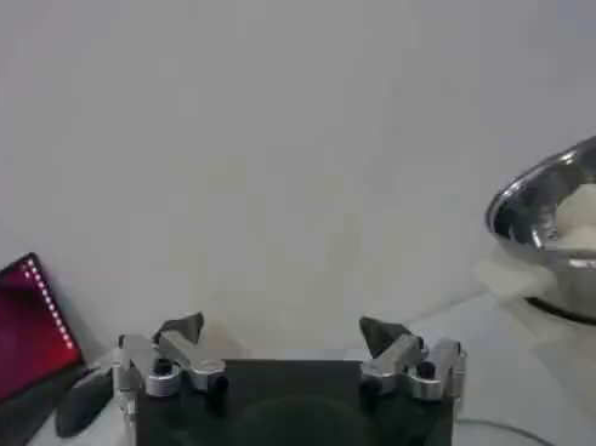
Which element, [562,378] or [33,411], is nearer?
[562,378]

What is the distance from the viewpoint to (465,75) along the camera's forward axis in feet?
2.09

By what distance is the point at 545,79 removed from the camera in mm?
633

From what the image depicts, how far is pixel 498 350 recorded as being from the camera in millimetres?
583

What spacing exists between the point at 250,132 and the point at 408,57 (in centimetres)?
27.4

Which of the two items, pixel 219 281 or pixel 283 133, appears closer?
pixel 283 133

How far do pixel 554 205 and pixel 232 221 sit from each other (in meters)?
0.47

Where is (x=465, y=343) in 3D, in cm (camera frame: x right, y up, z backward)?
(25.3, -18.4, -62.5)

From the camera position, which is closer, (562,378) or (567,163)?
(562,378)

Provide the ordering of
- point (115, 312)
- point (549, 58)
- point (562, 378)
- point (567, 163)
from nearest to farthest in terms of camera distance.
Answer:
point (562, 378) < point (567, 163) < point (549, 58) < point (115, 312)

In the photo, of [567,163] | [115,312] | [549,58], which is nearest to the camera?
[567,163]

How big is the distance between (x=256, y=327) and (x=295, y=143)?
350mm

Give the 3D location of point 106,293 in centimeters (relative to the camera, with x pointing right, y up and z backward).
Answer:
(-37.9, -14.0, -76.0)

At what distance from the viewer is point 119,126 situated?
690mm

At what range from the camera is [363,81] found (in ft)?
2.13

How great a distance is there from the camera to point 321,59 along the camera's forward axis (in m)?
0.65

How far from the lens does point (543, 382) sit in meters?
0.50

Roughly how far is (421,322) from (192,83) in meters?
0.57

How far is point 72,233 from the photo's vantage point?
738mm

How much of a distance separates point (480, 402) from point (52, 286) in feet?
2.52

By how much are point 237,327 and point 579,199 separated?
0.56 metres

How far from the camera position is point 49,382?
0.74m

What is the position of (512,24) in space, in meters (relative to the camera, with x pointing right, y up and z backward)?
(0.315, 0.292, -0.616)
